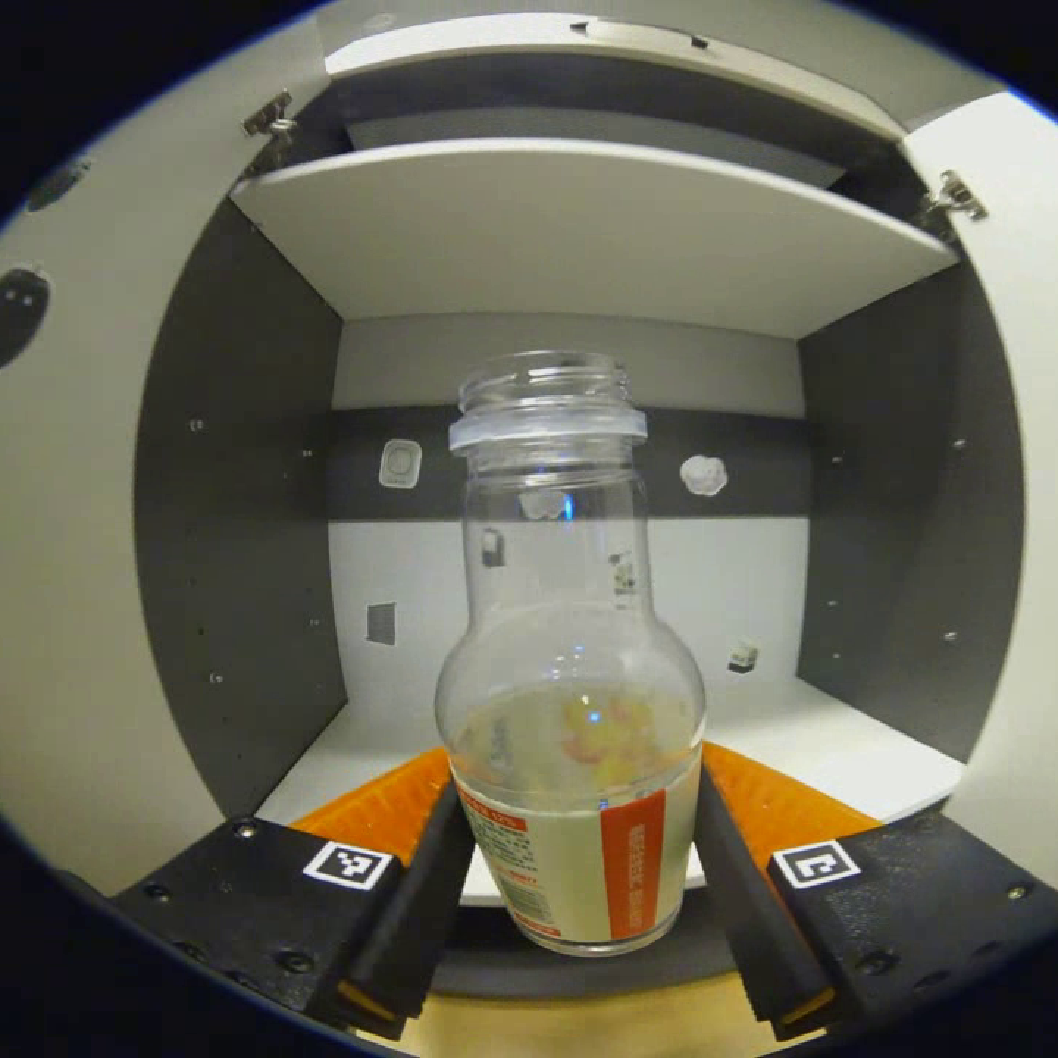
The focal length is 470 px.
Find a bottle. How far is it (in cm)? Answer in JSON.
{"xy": [567, 692], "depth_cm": 8.8}
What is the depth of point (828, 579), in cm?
43.7
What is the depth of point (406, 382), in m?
0.399
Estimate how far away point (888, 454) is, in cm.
34.8
